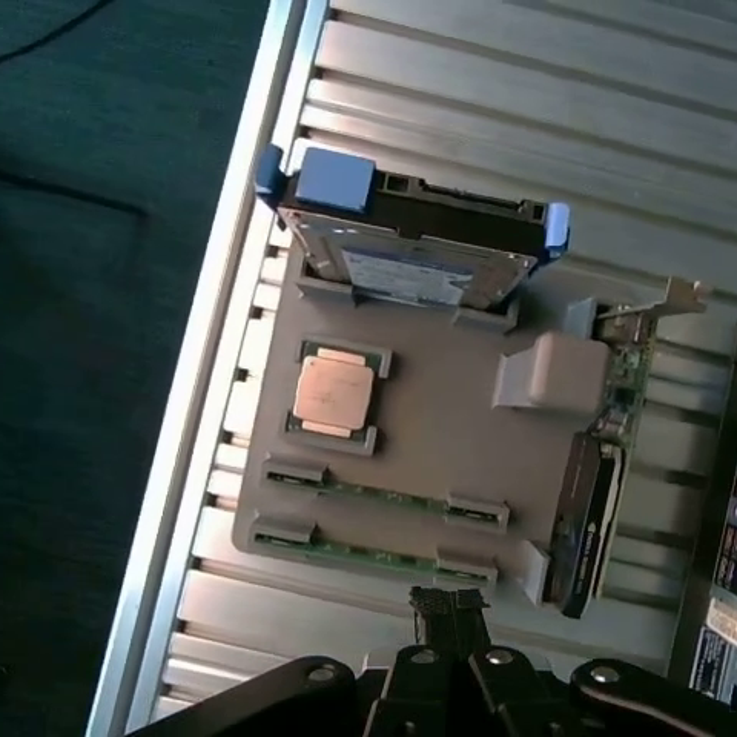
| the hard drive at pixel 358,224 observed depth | 9 inches. |
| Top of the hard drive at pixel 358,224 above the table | 7 inches. |
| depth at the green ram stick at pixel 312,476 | 14 inches. |
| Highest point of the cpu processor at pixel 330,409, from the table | 1 inch. |
